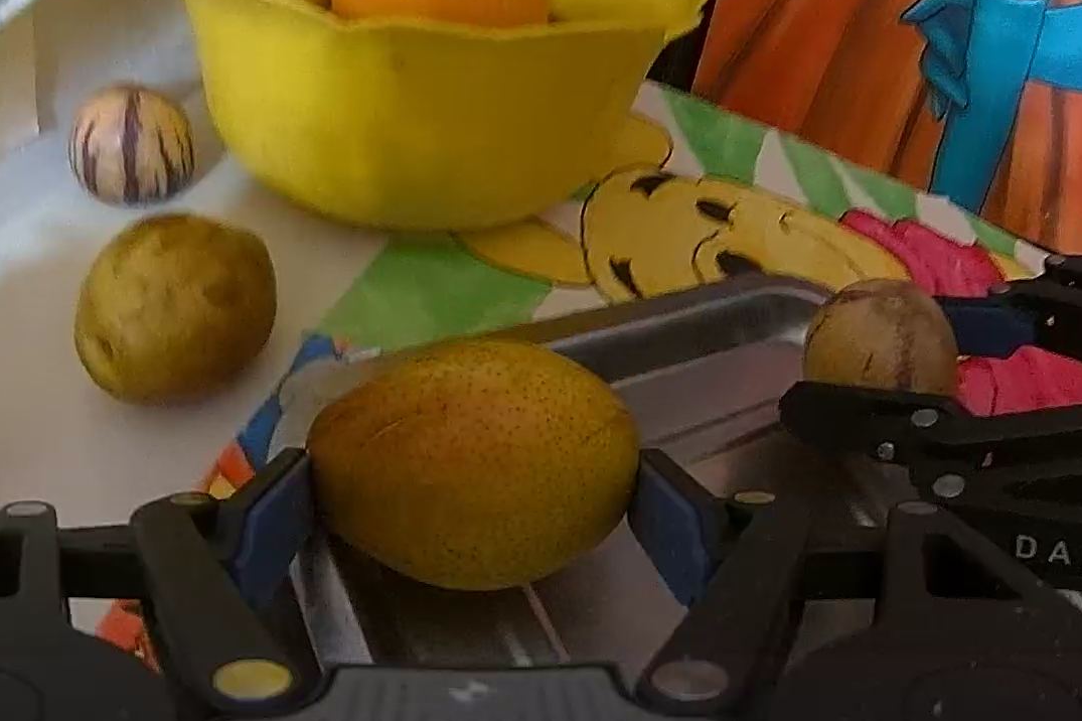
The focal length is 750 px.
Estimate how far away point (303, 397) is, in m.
0.194
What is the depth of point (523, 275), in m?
0.276
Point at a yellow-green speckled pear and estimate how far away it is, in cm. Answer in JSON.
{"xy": [484, 462], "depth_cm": 12.5}
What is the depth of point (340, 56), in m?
0.204
